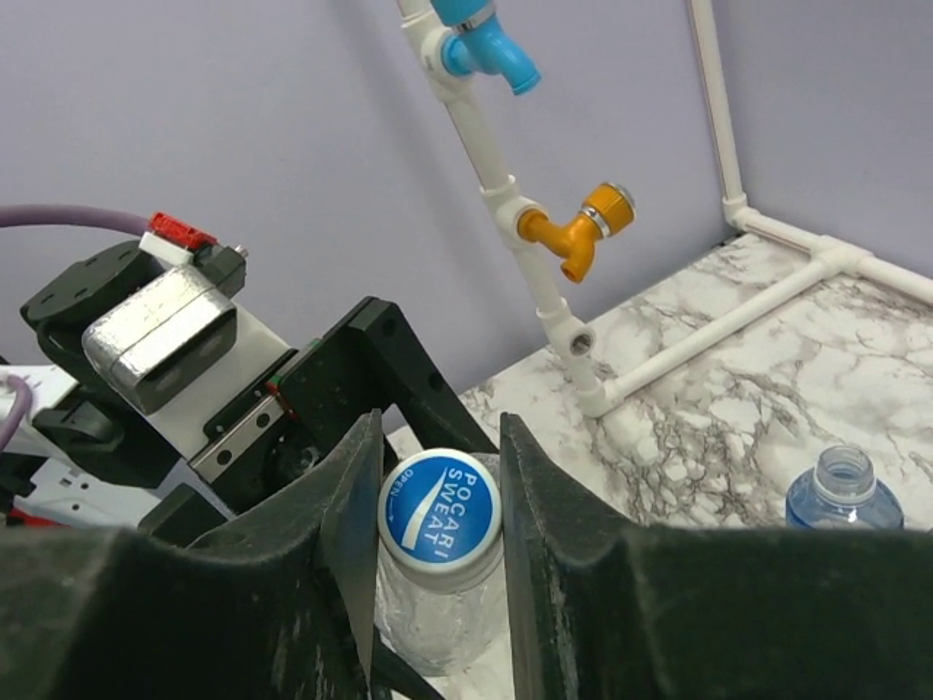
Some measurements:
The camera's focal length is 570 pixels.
Q1. Packing a shelf left to right in the order shown in the photo, does the blue-and-white cap @ (439, 499) go in before or after the bottle @ (840, 495)? Return JSON.
A1. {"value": "before"}

Q2. Compared with the right side of the image, does the left side show less or more of the bottle @ (840, 495)? Return JSON.
A2. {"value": "less"}

